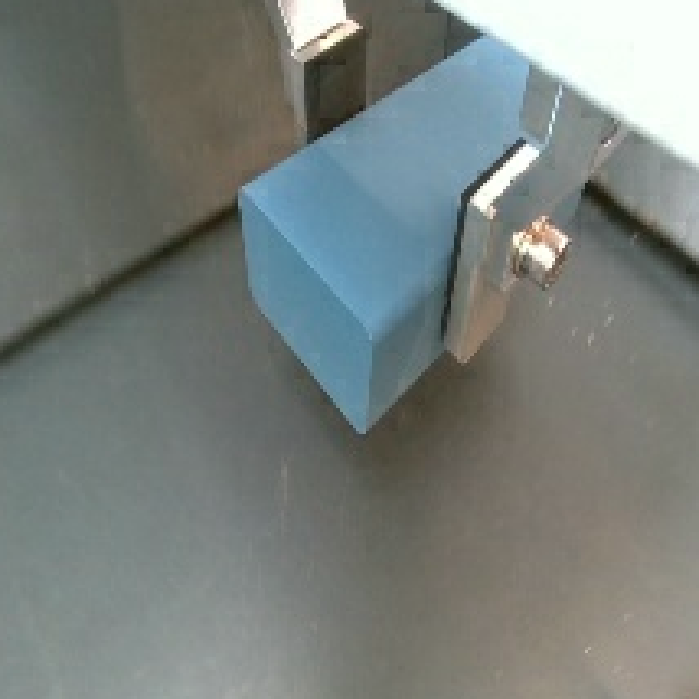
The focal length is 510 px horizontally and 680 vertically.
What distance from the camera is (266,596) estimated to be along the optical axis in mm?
151

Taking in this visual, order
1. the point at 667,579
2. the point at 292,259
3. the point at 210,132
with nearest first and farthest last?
1. the point at 292,259
2. the point at 667,579
3. the point at 210,132

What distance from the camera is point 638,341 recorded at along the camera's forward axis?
20.2 centimetres

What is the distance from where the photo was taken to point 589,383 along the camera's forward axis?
19.1 cm

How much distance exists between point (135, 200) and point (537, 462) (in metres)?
0.17

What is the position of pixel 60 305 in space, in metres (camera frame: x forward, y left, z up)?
(0.188, 0.105, 0.012)

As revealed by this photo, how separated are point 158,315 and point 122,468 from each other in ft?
0.16

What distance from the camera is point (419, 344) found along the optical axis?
0.14 m

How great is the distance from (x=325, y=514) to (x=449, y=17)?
212 millimetres

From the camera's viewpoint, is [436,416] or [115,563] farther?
[436,416]

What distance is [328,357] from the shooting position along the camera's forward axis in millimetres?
139

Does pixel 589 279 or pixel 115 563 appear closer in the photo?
pixel 115 563

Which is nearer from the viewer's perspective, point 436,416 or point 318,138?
point 318,138

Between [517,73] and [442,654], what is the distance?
14.5 centimetres

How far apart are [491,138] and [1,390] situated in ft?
0.58

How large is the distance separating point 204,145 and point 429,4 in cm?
13.4

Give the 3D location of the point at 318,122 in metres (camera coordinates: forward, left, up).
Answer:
(0.156, 0.009, 0.052)

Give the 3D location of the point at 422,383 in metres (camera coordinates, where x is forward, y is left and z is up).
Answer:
(0.188, -0.027, -0.009)

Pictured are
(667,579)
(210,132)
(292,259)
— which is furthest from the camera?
(210,132)

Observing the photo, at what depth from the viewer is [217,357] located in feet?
0.62

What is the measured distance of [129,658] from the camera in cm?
14.1

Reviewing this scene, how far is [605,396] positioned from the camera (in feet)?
0.62

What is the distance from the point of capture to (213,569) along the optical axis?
154mm
